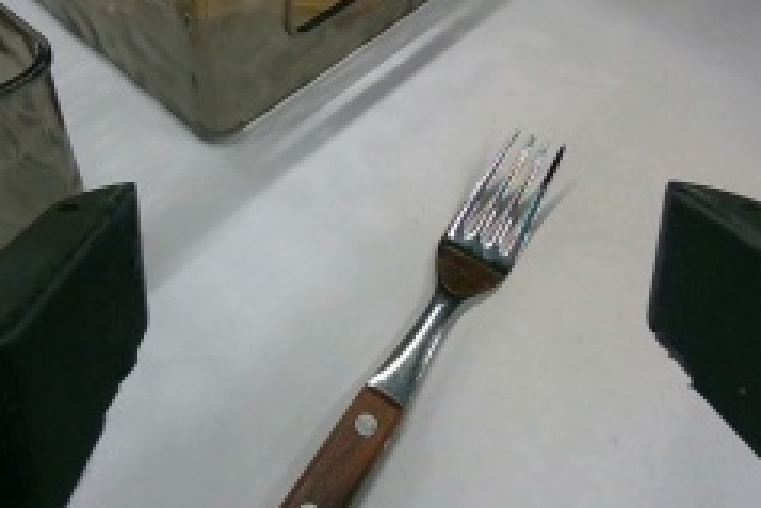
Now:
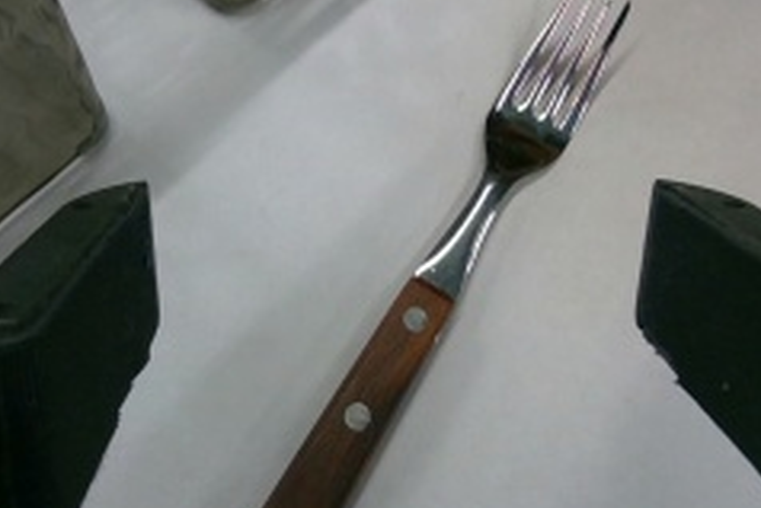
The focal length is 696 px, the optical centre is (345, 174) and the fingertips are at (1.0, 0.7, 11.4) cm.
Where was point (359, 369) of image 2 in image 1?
[312, 470]
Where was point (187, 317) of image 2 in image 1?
[153, 417]
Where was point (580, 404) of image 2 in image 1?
out of view
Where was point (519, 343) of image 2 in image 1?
[463, 452]
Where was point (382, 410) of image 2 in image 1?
out of view
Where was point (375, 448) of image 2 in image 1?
out of view
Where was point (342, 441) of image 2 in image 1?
out of view
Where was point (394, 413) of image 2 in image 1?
out of view
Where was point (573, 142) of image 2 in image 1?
[516, 268]
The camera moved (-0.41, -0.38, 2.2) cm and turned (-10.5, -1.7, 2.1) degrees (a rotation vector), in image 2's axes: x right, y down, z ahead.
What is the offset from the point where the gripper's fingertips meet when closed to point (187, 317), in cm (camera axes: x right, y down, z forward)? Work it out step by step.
Match in image 1: (153, 417)
Lens distortion: small
Corrected for the turn = (153, 417) rotated by (10.5, 1.7, -2.1) degrees = (190, 286)
Disparity in y = 286 − 317 = -31 px
Pixels from centre = 286 − 174 = 112 px
Depth = (focal length × move down − pixels from centre × move ahead) ÷ disparity = (696 × (-0.38) − 112 × 2.2) ÷ (-31) = (-264.48 − 246.4) ÷ (-31) = -510.88 ÷ (-31) = 16.5 cm
Right of the camera = (x − centre x) × depth ÷ focal length = (187 − 345) × 16.5 ÷ 696 = -3.7 cm
Down from the camera = (y − centre y) × depth ÷ focal length = (317 − 174) × 16.5 ÷ 696 = 3.4 cm
Offset = (right, down, depth) − fingertips = (-3.7, 3.4, 16.5) − (1.0, 0.7, 11.4) = (-4.7, 2.7, 5.1) cm
Between the fingers? no
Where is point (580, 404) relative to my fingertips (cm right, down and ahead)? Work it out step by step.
Match in image 1: out of view, so can't triangulate
Estimated depth ≈ 16.9 cm
Right of the camera = (x − centre x) × depth ÷ focal length = (580 − 345) × 16.9 ÷ 696 = 5.7 cm
Down from the camera = (y − centre y) × depth ÷ focal length = (404 − 174) × 16.9 ÷ 696 = 5.6 cm
Offset = (right, down, depth) − fingertips = (5.7, 5.6, 16.9) − (1.0, 0.7, 11.4) = (4.7, 4.9, 5.5) cm
Between the fingers? no
